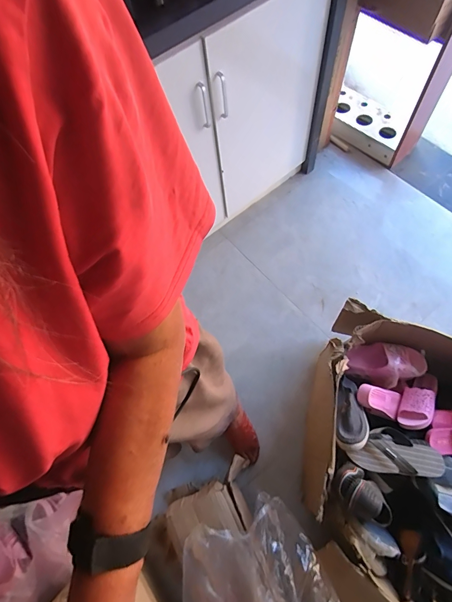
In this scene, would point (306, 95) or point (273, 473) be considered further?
point (306, 95)

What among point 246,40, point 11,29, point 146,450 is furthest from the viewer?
point 246,40

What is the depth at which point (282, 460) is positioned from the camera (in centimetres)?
117.1

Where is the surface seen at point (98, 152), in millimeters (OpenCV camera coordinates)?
(-55, -64, 148)

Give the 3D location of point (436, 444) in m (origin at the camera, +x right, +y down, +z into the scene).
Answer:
(0.637, 0.435, 1.044)

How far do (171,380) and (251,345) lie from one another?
3.470 ft

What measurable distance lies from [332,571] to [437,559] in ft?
0.95

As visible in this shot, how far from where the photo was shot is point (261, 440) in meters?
1.22

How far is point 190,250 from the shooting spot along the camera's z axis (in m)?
0.27

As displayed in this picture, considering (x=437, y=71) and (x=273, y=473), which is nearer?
(x=273, y=473)

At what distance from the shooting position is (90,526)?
0.842 feet

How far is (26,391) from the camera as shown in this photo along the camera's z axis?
0.18m

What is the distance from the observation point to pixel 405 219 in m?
1.51

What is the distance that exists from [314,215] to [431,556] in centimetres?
123.5

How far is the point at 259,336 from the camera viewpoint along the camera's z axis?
1.34 m

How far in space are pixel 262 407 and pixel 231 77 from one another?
1.46 meters

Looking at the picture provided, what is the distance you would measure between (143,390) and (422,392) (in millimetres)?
1057

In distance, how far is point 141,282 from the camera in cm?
20.8

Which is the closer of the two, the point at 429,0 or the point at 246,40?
the point at 429,0

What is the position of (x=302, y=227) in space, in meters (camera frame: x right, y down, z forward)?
(0.332, -0.317, 1.493)

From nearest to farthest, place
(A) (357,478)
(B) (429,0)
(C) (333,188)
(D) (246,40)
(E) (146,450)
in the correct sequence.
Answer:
(E) (146,450) < (A) (357,478) < (B) (429,0) < (D) (246,40) < (C) (333,188)

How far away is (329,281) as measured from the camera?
1.41 metres

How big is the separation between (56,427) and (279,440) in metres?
1.10
